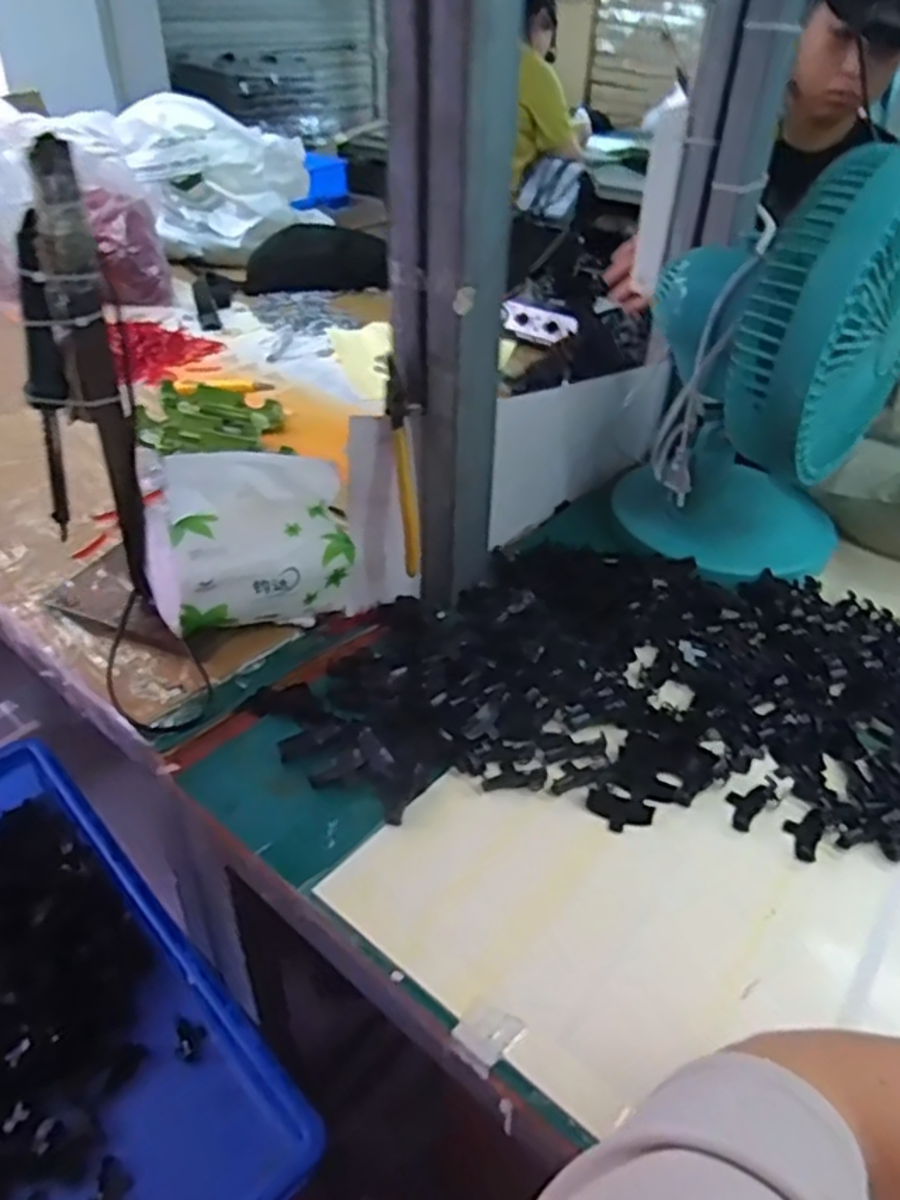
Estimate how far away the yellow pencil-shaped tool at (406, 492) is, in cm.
59.1
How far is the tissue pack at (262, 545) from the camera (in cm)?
60.0
